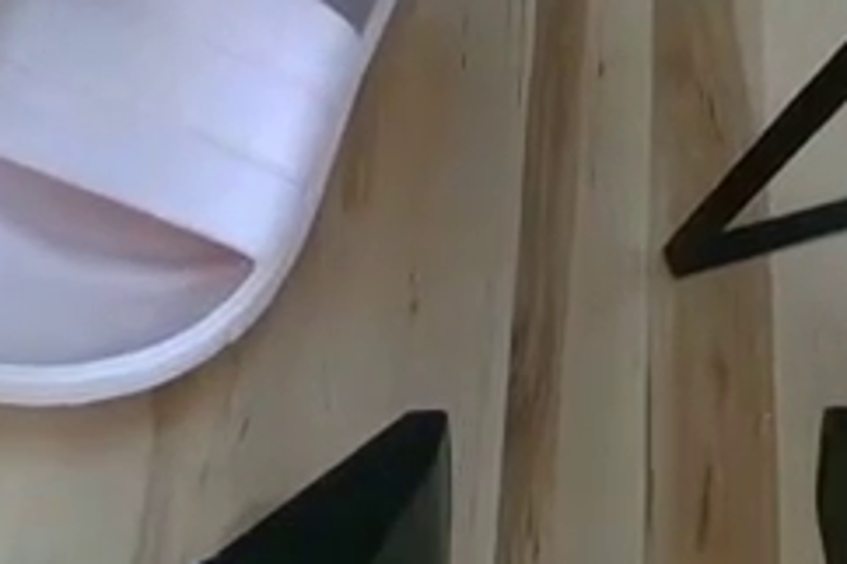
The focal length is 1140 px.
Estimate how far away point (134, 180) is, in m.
0.287
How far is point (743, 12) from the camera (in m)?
0.434
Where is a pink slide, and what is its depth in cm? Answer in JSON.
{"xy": [89, 229], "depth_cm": 30.7}
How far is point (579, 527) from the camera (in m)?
0.329
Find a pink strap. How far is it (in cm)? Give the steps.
Location: (159, 85)
Edges: (7, 16), (338, 141)
Size in the image = √((338 − 7)² + (141 − 16)²) = 354 px
Physical size ≈ 9.0 cm
Depth = focal length × physical size ÷ size in the image = 1140 × 9.0 ÷ 354 = 29.0 cm
